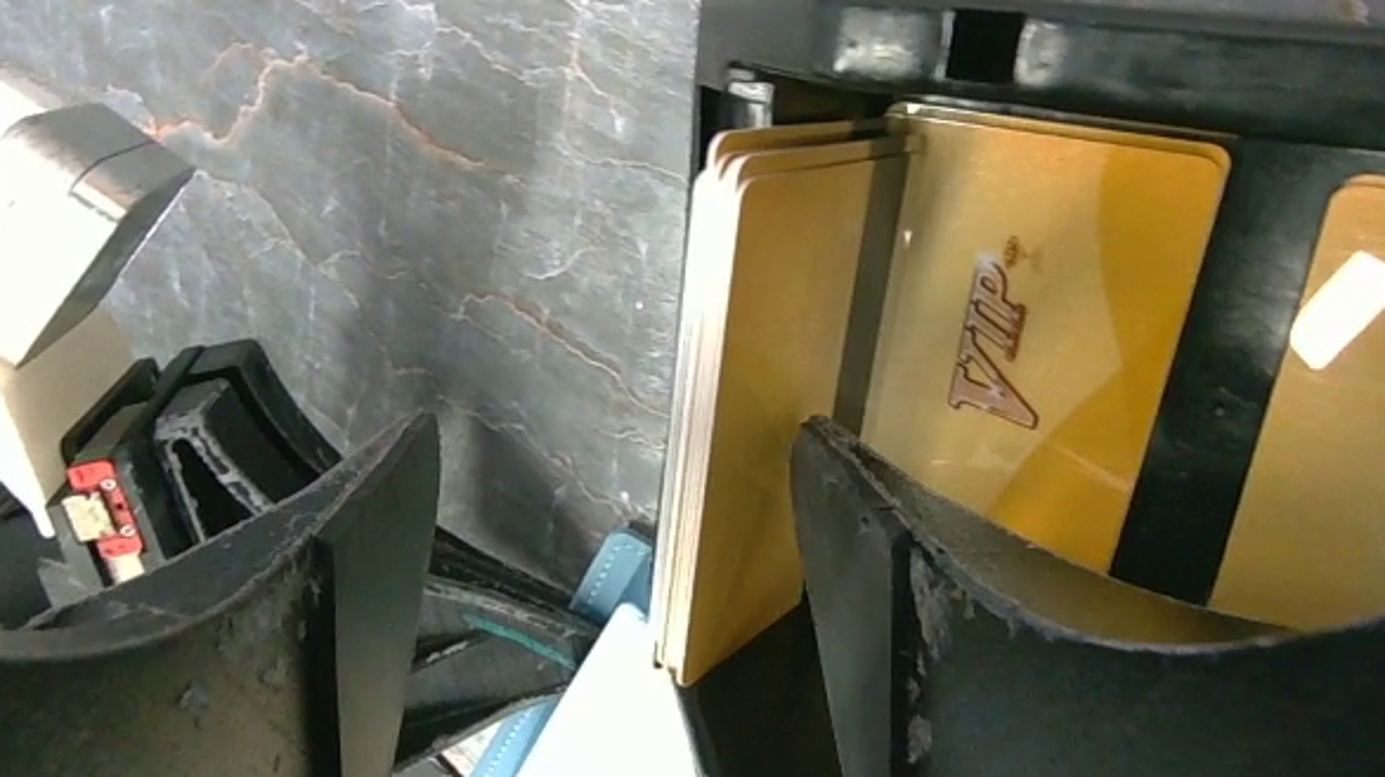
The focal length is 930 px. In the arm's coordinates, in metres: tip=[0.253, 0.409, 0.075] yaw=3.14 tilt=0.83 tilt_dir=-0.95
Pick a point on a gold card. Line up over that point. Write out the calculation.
Gold card: at (1050, 239)
Where the gripper would land: (765, 345)
Error right in the image ≈ 0.056 m
Error up in the image ≈ 0.028 m
Image right, in the arm's axes = (cos(yaw), sin(yaw)) = (cos(3.14), sin(3.14)) = (-1.000, 0.002)
Image up, in the arm's axes = (-sin(yaw), cos(yaw)) = (-0.002, -1.000)
Move = error right * image right + error up * image up = 0.056 * (-1.000, 0.002) + 0.028 * (-0.002, -1.000) = (-0.056, -0.028) m
New position = tip + move = (0.253, 0.409) + (-0.056, -0.028) = (0.197, 0.381) m
Distance to move = sqrt((-0.056)^2 + (-0.028)^2) = 0.063 m
Lined up before the move (within 0.02 m)? 0.063 >= 0.02, so no
